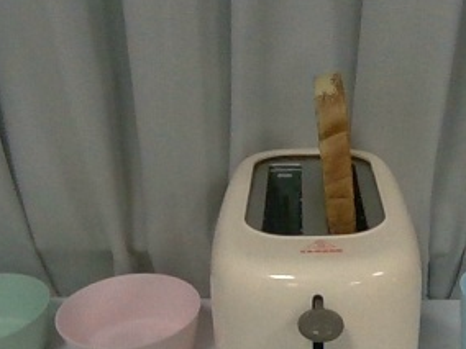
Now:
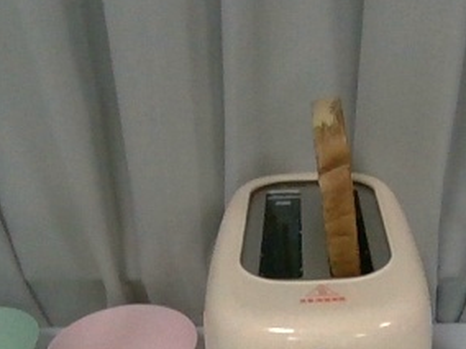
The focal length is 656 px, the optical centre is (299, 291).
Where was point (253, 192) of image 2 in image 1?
[257, 164]
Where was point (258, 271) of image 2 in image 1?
[261, 229]
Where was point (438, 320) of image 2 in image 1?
[429, 294]
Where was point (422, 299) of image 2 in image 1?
[413, 255]
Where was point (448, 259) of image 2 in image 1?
[439, 236]
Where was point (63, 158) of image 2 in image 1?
[78, 130]
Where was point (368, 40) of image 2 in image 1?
[367, 22]
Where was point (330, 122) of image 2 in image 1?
[331, 92]
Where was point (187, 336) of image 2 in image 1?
[191, 303]
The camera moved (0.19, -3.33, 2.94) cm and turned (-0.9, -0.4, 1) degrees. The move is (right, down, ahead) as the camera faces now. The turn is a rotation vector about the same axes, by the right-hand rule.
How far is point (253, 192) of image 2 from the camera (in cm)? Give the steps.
Same point in image 1: (257, 164)
Lens distortion: small
Corrected for the turn = (257, 164) rotated by (0.9, 0.4, -1) degrees = (259, 154)
Shift in y = 154 − 192 = -38 px
Pixels from centre = 154 − 291 = -137 px
Depth = (focal length × move down − pixels from centre × move ahead) ÷ shift = (656 × (-3.33) − (-137) × 2.94) ÷ (-38) = (-2184.48 − (-402.78)) ÷ (-38) = -1781.7 ÷ (-38) = 46.9 cm
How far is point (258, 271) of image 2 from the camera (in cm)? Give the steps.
Same point in image 1: (261, 229)
Lens distortion: small
Corrected for the turn = (261, 229) rotated by (0.9, 0.4, -1) degrees = (264, 219)
Shift in y = 219 − 271 = -52 px
Pixels from centre = 219 − 291 = -72 px
Depth = (focal length × move down − pixels from centre × move ahead) ÷ shift = (656 × (-3.33) − (-72) × 2.94) ÷ (-52) = (-2184.48 − (-211.68)) ÷ (-52) = -1972.8 ÷ (-52) = 37.9 cm
